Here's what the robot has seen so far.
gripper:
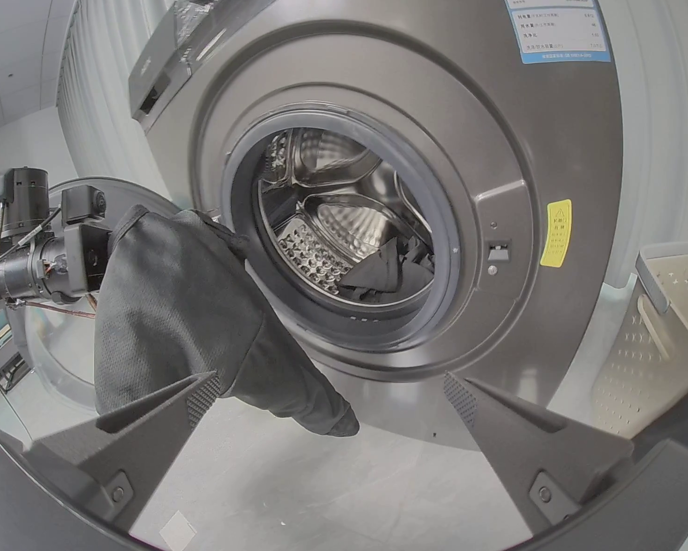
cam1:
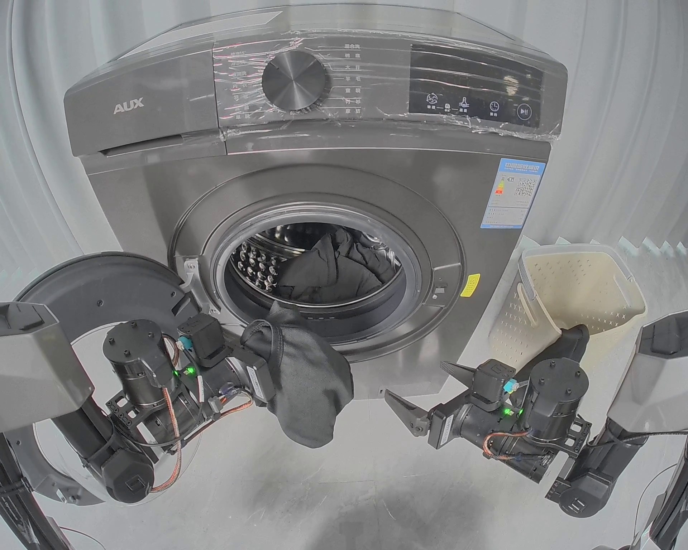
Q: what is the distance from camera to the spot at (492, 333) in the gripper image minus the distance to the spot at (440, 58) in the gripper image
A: About 11.3 centimeters.
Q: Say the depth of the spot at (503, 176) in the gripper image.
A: About 15.4 centimeters.
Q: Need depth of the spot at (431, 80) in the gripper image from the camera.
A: About 13.4 centimeters.
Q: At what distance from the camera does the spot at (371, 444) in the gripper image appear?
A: About 49.1 centimeters.
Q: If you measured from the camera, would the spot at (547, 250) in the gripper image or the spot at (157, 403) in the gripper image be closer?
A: The spot at (157, 403) in the gripper image.
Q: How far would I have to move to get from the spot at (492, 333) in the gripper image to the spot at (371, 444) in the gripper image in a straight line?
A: About 41.8 centimeters.
